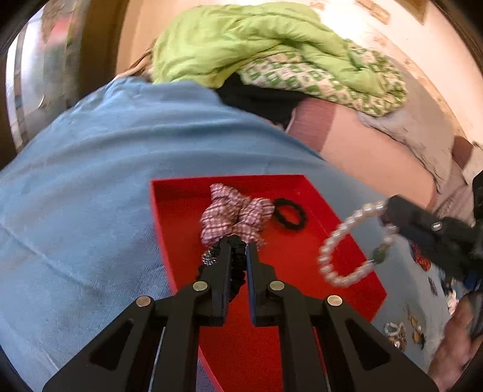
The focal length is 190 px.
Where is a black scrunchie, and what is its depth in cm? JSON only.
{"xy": [290, 225], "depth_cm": 23.8}
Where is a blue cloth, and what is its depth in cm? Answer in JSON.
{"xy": [108, 154], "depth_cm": 20.7}
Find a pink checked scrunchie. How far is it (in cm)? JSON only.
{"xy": [234, 213], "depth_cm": 19.0}
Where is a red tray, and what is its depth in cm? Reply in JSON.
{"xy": [238, 354], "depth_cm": 11.8}
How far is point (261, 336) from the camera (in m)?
0.136
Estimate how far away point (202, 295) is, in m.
0.071
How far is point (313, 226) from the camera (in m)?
0.265
